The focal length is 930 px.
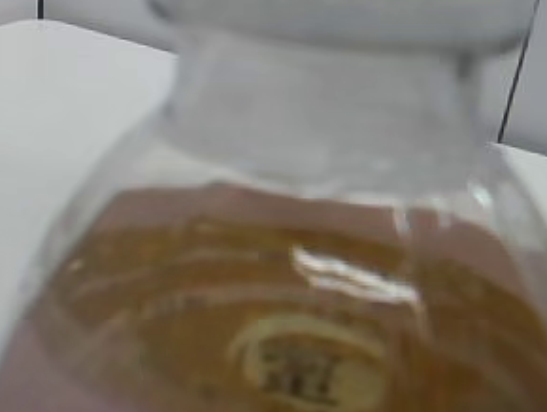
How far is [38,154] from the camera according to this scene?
511 millimetres

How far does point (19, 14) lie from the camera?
763 mm

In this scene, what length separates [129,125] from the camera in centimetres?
56.6

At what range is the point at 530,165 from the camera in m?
0.596

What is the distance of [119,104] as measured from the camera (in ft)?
1.944

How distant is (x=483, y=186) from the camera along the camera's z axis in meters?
0.545

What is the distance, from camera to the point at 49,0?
0.760 m

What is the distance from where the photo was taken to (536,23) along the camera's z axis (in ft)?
1.965
